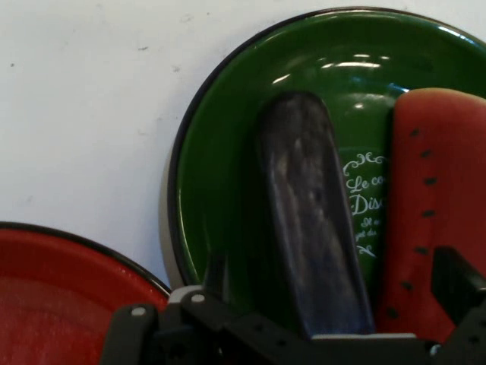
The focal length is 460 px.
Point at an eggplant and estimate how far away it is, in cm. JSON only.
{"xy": [311, 213], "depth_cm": 20.9}
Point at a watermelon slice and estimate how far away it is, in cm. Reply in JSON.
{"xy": [437, 189], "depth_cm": 23.8}
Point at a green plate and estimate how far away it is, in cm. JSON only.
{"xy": [358, 57], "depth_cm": 28.3}
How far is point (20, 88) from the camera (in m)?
0.272
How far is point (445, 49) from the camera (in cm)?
27.8
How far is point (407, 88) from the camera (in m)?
0.286
